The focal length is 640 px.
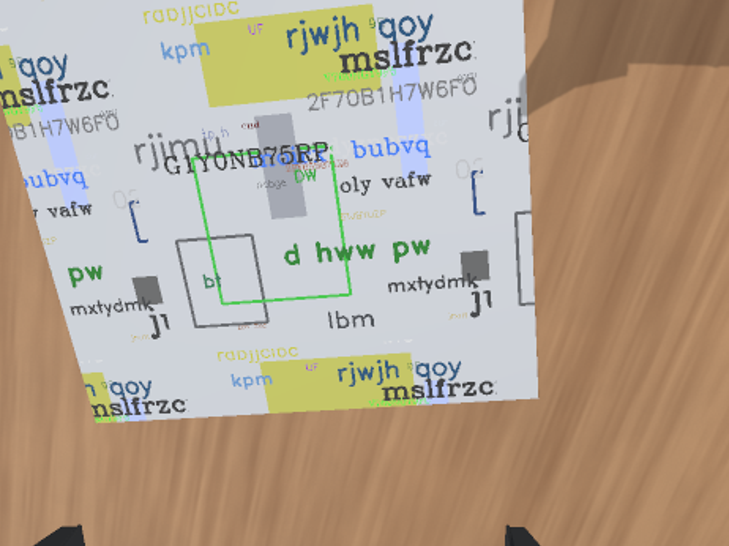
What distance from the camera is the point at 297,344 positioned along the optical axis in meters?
0.291

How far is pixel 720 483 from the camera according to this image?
28.9 centimetres

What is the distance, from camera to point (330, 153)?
261 mm

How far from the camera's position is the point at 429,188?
0.260 m

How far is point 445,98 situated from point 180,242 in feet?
0.418

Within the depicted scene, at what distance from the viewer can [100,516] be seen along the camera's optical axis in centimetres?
33.8

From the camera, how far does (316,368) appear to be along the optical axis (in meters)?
0.294

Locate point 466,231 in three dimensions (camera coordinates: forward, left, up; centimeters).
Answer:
(26.4, -4.2, 1.7)

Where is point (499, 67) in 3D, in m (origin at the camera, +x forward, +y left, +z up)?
(0.241, -0.051, 0.078)

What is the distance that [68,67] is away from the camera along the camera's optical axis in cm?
26.3

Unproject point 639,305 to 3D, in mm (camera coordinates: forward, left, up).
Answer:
(265, -117, -14)

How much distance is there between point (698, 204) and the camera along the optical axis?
0.249 meters

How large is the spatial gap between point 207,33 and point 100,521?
247 millimetres

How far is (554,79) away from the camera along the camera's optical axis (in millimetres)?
240
